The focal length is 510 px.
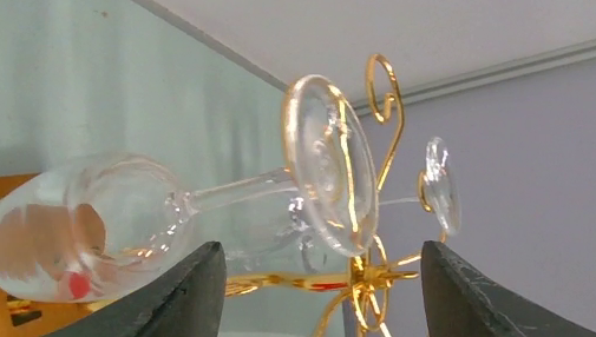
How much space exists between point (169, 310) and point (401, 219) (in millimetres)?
960

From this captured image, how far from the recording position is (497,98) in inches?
37.99

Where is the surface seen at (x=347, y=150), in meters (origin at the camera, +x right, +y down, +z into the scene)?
(0.021, -0.007, 0.210)

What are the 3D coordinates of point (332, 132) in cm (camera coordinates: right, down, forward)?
(1.4, -1.4, 20.3)

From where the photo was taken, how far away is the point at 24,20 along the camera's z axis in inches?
19.46

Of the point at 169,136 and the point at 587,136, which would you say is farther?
the point at 587,136

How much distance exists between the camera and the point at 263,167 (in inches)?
32.14

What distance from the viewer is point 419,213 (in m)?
1.004

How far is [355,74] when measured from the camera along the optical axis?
945mm

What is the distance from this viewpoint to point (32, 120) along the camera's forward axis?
47.9 cm

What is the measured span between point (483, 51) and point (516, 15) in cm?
11.6

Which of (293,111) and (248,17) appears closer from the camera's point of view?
(293,111)

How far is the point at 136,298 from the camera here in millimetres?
98

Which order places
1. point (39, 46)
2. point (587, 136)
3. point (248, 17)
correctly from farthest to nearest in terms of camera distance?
point (587, 136)
point (248, 17)
point (39, 46)

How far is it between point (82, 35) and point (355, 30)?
0.400 meters

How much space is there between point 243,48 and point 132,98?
270 millimetres

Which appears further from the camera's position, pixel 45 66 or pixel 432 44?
pixel 432 44

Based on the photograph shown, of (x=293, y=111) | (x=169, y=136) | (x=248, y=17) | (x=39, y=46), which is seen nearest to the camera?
(x=293, y=111)

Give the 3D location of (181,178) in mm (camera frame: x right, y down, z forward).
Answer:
(-143, 13, 638)

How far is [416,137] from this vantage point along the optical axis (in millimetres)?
1033

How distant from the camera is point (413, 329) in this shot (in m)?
0.964

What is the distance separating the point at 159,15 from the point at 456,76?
57.5cm

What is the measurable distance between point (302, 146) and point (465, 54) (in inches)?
31.35
